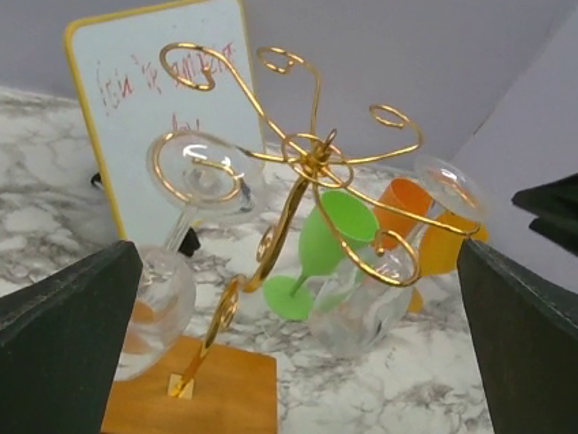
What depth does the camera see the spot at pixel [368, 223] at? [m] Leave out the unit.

0.663

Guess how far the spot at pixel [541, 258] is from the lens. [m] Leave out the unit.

1.016

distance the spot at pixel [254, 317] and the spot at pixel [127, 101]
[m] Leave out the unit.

0.301

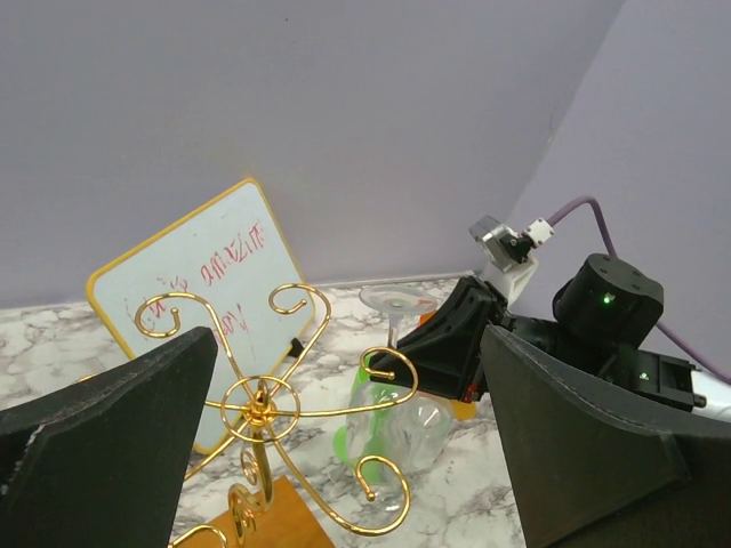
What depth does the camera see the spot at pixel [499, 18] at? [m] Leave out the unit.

0.738

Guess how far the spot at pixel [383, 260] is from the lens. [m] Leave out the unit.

1.011

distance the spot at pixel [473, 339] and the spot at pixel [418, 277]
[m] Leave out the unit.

0.714

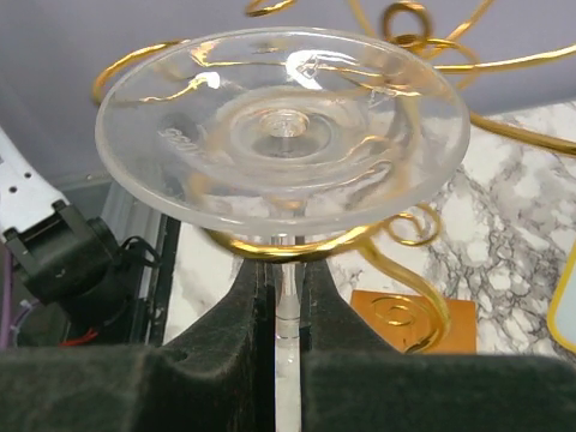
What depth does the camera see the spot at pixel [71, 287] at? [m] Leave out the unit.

0.457

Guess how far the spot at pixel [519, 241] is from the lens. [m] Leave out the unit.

0.508

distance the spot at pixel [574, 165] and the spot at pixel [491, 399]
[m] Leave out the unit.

0.654

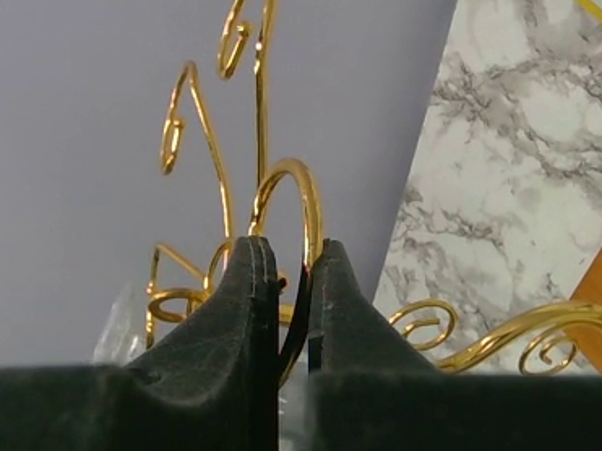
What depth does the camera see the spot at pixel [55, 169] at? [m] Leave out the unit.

0.647

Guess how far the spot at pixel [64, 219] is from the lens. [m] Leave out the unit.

0.664

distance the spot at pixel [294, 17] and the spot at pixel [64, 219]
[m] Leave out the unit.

0.325

